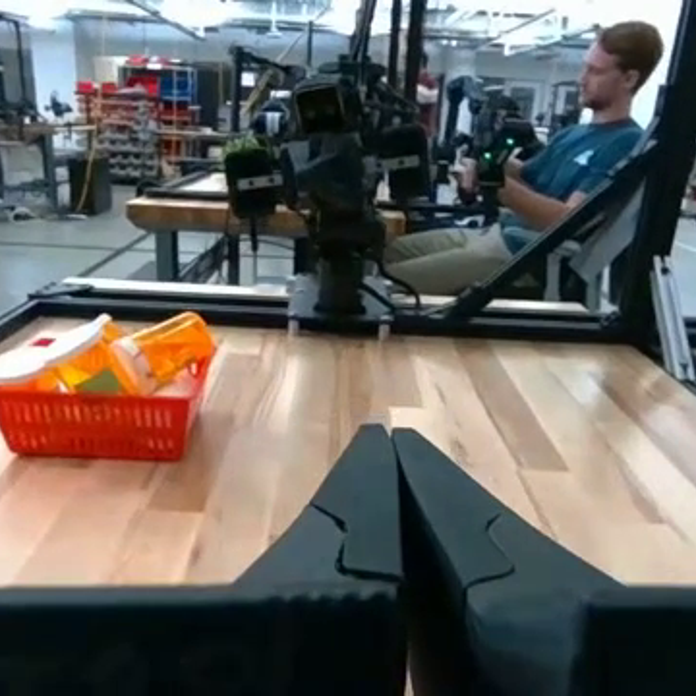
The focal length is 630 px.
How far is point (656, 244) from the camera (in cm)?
72.5
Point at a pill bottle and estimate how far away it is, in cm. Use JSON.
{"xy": [18, 370], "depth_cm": 43.1}
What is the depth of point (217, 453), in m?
0.48
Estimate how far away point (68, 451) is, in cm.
45.4
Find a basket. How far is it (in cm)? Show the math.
Position in the image: (84, 426)
Edge pixels: (1, 430), (197, 409)
Size in pixels = √((197 − 1)² + (430 − 409)²) = 197 px
Actual size ≈ 13.9 cm
Depth = focal length × actual size / size in pixels = 630 × 13.9 / 197 = 44.5 cm
